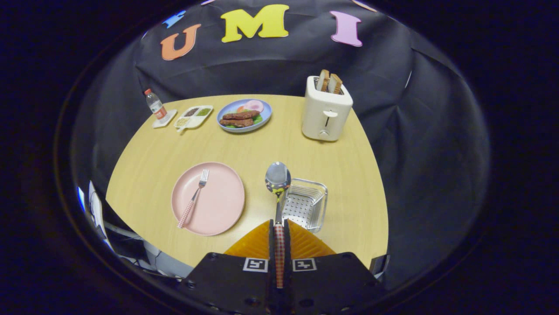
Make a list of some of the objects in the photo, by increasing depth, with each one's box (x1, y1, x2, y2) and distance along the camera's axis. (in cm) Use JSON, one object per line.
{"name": "pink plate", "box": [171, 162, 245, 236], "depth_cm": 28.9}
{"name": "metal wire basket", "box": [281, 178, 328, 233], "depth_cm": 30.1}
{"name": "white toaster", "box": [302, 76, 353, 141], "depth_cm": 31.5}
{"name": "bread slice", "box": [315, 69, 329, 91], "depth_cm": 32.6}
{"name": "bread slice", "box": [328, 74, 342, 94], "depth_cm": 33.4}
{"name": "grilled meat", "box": [220, 118, 253, 127], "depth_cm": 42.2}
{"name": "grilled meat", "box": [222, 110, 260, 120], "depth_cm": 44.5}
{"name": "blue oval plate", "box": [216, 99, 272, 133], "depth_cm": 48.8}

